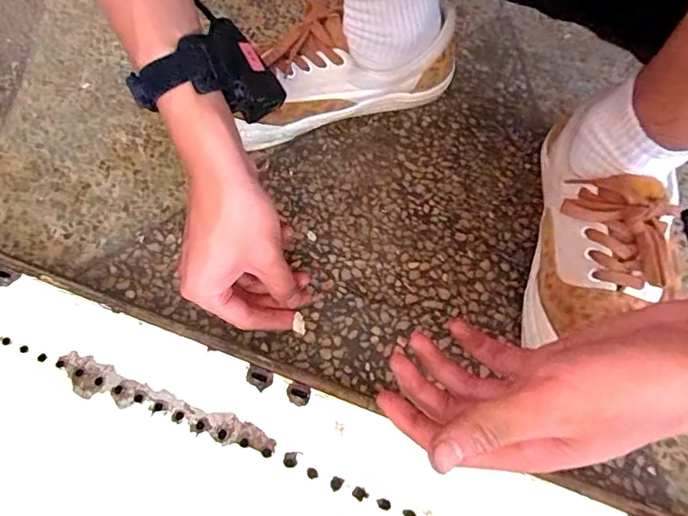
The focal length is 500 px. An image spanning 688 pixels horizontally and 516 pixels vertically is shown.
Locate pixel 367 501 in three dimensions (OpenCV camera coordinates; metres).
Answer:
(0.013, 0.150, 0.319)

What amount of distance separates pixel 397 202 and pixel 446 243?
5.7 cm

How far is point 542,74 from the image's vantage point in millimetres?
542

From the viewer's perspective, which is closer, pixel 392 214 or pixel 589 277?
pixel 589 277

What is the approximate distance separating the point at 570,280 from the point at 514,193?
122mm

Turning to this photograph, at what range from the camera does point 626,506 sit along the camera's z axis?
0.335 m

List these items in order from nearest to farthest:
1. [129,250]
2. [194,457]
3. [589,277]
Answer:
[194,457] → [589,277] → [129,250]

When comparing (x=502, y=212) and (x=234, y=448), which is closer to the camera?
(x=234, y=448)

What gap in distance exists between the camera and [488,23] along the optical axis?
1.881 ft

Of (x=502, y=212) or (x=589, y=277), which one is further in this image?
(x=502, y=212)

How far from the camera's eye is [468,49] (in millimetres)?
552

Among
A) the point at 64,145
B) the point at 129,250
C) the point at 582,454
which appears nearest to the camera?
the point at 582,454

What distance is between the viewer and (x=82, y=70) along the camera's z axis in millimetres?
505

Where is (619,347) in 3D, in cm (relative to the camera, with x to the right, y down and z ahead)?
(11.3, 3.7, 22.6)

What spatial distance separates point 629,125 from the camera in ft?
1.136

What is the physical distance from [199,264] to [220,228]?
29mm

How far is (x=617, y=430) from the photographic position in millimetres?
221

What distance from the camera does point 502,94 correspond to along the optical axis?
20.84 inches

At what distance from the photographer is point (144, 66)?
11.45 inches

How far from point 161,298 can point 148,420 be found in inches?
4.09

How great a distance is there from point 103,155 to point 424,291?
32.0 cm

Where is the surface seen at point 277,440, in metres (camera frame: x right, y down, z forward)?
(-0.044, 0.119, 0.329)
